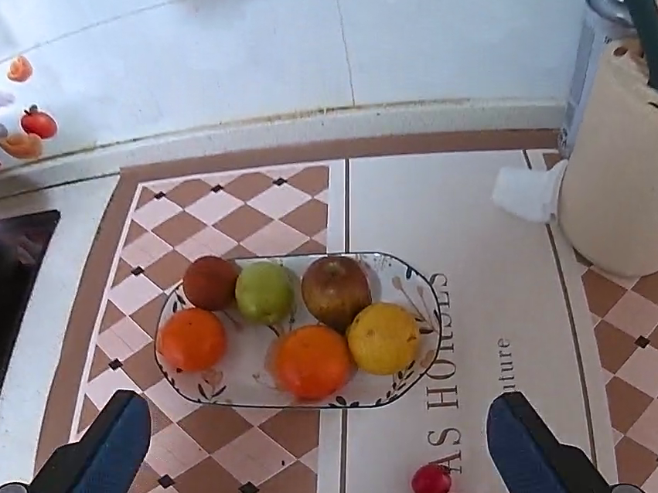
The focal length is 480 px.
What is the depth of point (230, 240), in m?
0.547
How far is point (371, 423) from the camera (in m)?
0.407
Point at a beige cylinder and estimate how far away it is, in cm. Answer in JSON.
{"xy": [649, 158], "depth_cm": 31.9}
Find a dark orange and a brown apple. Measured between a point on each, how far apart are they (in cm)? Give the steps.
Dark orange: pixel (189, 340), depth: about 42.1 cm
Brown apple: pixel (335, 280), depth: about 41.9 cm
Gap across the image: about 14.3 cm
Depth gap = 42.1 - 41.9 = 0.2 cm
Distance = sqrt(gap across the image^2 + depth gap^2) = sqrt(14.3^2 + 0.2^2) = 14.3 cm
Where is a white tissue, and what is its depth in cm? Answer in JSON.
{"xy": [528, 193], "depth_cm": 50.0}
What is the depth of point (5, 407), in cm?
47.2
